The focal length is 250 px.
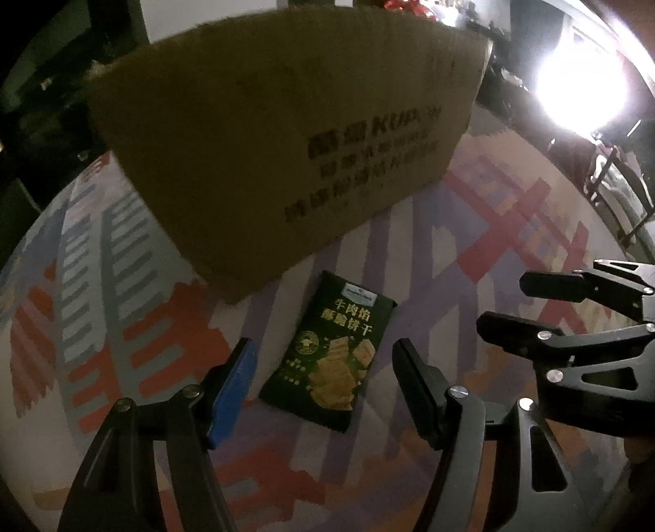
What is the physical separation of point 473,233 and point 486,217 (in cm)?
3.1

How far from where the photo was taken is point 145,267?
0.570 feet

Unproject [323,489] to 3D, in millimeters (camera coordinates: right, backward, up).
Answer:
(-1, -106, -121)

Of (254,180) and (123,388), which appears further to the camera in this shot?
(123,388)

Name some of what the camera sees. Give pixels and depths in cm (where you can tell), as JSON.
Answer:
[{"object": "patterned tablecloth", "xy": [470, 228], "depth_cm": 19.0}, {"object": "bright lamp", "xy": [581, 90]}, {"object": "dark green snack packet", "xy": [333, 354], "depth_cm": 13.4}, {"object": "large cardboard box", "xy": [286, 135], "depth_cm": 8.3}]

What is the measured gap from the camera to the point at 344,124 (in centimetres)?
9.4

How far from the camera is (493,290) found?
0.163m

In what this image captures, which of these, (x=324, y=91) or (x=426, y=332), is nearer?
(x=324, y=91)

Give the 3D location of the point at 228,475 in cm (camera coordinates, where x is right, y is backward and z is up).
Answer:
(-5.8, -10.8, -11.8)

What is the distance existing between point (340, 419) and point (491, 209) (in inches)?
8.97

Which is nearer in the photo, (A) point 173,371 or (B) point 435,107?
(B) point 435,107

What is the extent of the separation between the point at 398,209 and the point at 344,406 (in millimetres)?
155

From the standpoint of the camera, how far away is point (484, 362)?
138 mm

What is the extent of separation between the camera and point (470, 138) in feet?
0.877

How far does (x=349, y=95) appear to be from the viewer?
8.2 cm

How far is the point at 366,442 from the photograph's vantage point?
12.0 centimetres

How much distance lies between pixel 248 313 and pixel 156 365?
0.257ft

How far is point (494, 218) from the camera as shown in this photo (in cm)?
19.7
